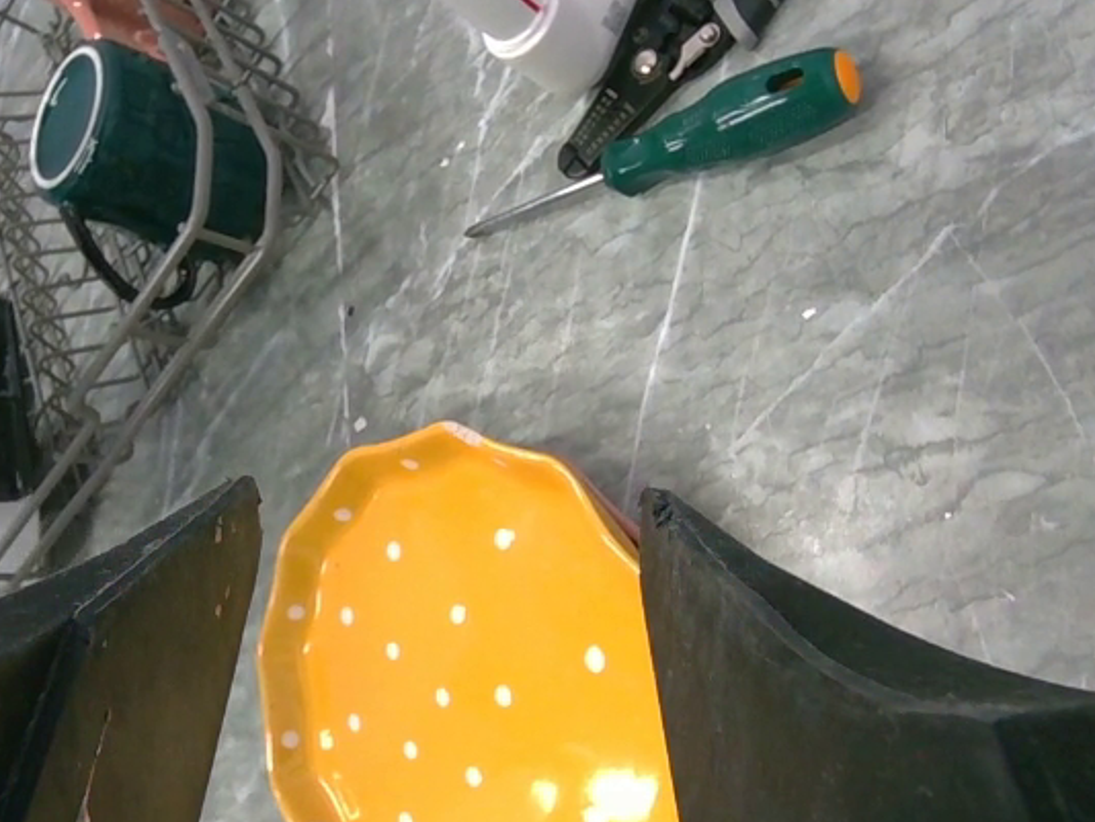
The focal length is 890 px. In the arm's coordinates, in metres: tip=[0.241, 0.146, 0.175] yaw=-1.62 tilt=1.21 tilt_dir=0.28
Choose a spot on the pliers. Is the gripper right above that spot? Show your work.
Pliers: at (681, 27)
Going straight down, the gripper lands at: (811, 541)
Gap right in the image ≈ -0.027 m
Gap up in the image ≈ 0.182 m
Image right, in the arm's axes = (cos(yaw), sin(yaw)) = (cos(-1.62), sin(-1.62)) = (-0.049, -0.999)
Image up, in the arm's axes = (-sin(yaw), cos(yaw)) = (0.999, -0.049)
Move = gap right · image right + gap up · image up = -0.027 · (-0.049, -0.999) + 0.182 · (0.999, -0.049) = (0.183, 0.018) m
Goal = tip + move = (0.241, 0.146) + (0.183, 0.018) = (0.424, 0.164) m
Length of the move = √(0.183² + 0.018²) = 0.184 m
Lined up (within 0.02 m)? 0.184 ≥ 0.02, so no
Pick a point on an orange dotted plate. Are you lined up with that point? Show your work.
Orange dotted plate: at (452, 659)
Going straight down, the gripper lands at: (811, 541)
Gap right in the image ≈ -0.118 m
Gap up in the image ≈ -0.039 m
Image right, in the arm's axes = (cos(yaw), sin(yaw)) = (cos(-1.62), sin(-1.62)) = (-0.049, -0.999)
Image up, in the arm's axes = (-sin(yaw), cos(yaw)) = (0.999, -0.049)
Move = gap right · image right + gap up · image up = -0.118 · (-0.049, -0.999) + (-0.039) · (0.999, -0.049) = (-0.033, 0.120) m
Goal = tip + move = (0.241, 0.146) + (-0.033, 0.120) = (0.208, 0.266) m
Length of the move = √((-0.033)² + 0.120²) = 0.124 m
Lined up (within 0.02 m)? 0.124 ≥ 0.02, so no
